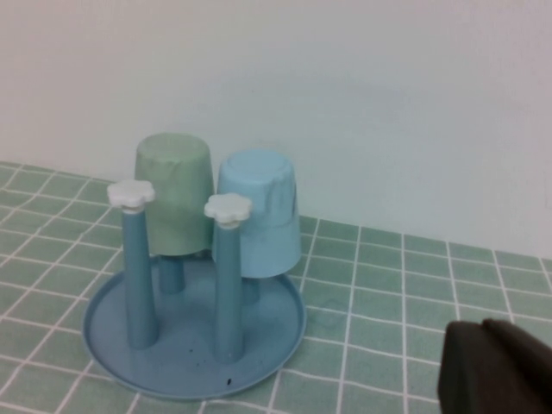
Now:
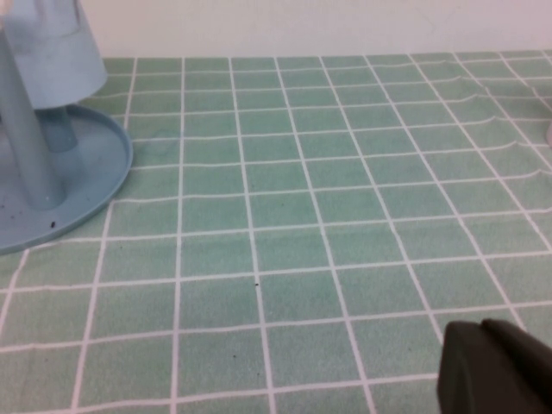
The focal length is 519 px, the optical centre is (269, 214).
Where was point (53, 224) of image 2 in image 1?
[229, 381]
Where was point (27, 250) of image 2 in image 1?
[204, 402]
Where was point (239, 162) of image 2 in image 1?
[401, 355]
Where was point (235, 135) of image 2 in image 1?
[400, 323]
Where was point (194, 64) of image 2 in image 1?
[370, 235]
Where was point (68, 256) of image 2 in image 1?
out of view
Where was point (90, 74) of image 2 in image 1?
[290, 255]
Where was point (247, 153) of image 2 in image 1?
[410, 346]
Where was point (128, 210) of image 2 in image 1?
[293, 383]
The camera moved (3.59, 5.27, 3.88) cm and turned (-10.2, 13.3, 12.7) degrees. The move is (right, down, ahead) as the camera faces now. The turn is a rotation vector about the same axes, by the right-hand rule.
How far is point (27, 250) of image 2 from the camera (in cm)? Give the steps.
Match in image 1: (204, 402)
Lens distortion: small
With the camera's turn undone = (204, 402) rotated by (10.2, -13.3, -12.7) degrees = (117, 332)
Disparity in x = 117 - 27 = 90 px
Pixels from centre = 117 - 269 = -152 px
Depth = (focal length × move right - pixels from centre × move ahead) / disparity = (519 × 3.59 - (-152) × 3.88) / 90 = (1863.21 - (-589.76)) / 90 = 2452.97 / 90 = 27.3 cm
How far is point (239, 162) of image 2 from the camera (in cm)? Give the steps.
Match in image 1: (401, 355)
Lens distortion: small
With the camera's turn undone = (401, 355) rotated by (10.2, -13.3, -12.7) degrees = (293, 239)
Disparity in y = 239 - 162 = 77 px
Pixels from centre = 239 - 214 = 25 px
Depth = (focal length × move down - pixels from centre × move ahead) / disparity = (519 × 5.27 - 25 × 3.88) / 77 = (2735.13 - 97) / 77 = 2638.13 / 77 = 34.3 cm
